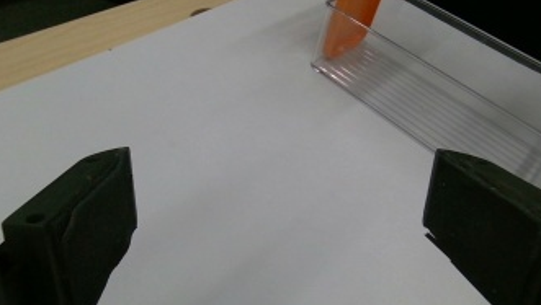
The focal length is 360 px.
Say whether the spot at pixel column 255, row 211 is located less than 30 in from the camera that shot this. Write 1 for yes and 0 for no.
1
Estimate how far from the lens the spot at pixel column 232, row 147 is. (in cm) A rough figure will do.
Depth: 31 cm.
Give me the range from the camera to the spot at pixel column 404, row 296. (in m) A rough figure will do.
I'd say 0.25 m.
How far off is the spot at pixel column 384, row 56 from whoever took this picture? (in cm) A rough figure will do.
Maybe 43 cm.
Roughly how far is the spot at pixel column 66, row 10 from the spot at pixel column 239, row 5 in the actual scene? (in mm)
Best guess: 1333 mm.
